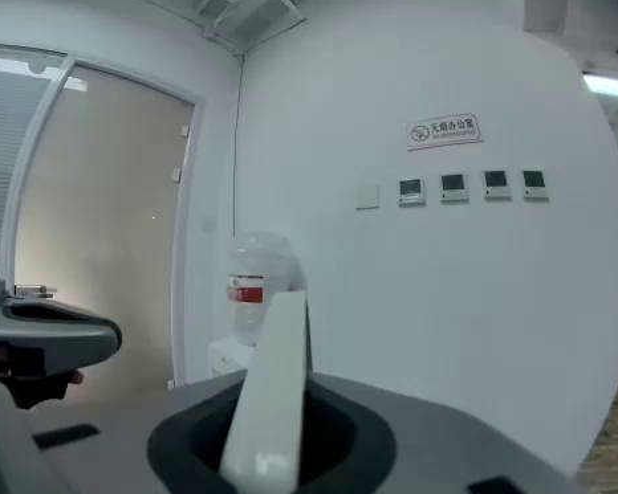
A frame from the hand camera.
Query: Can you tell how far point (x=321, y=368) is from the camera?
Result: 0.73 m
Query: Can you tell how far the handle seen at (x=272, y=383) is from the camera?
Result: 0.06 m
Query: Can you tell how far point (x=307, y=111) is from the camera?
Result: 0.96 m
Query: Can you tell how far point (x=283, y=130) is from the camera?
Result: 1.04 m
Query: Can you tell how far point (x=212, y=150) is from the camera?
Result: 1.27 m
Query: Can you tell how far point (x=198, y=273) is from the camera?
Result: 1.14 m
